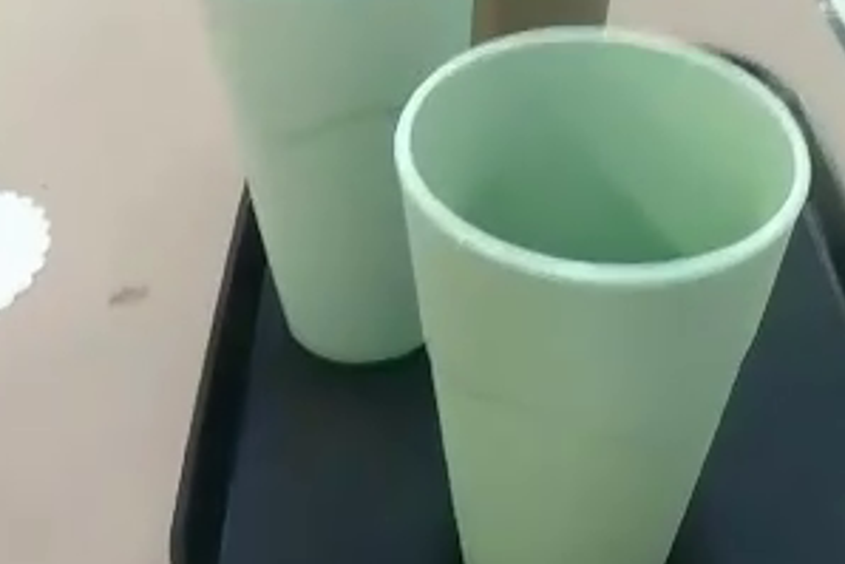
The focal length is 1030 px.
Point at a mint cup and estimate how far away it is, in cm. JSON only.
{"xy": [602, 182], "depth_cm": 26.1}
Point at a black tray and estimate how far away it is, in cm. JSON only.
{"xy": [313, 528], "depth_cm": 32.8}
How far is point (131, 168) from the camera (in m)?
0.46
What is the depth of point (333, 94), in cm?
28.0
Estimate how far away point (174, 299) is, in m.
0.40
